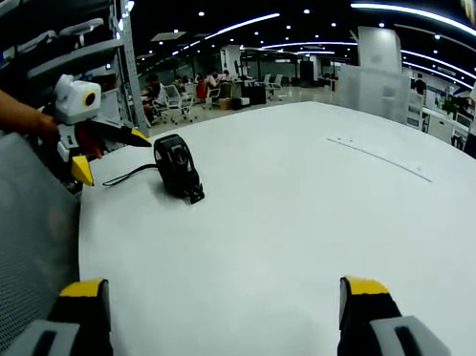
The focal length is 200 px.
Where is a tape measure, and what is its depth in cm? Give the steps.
Location: (179, 166)
Opposite edges: (164, 137), (187, 199)
Size in pixels = sqrt((187 - 164)^2 + (199 - 137)^2) = 66 px
Physical size ≈ 10.3 cm
Distance from the camera = focal length * physical size / size in pixels = 200 * 10.3 / 66 = 31.2 cm
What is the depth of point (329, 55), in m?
4.668
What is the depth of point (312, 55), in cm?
488.6
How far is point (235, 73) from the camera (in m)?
4.950
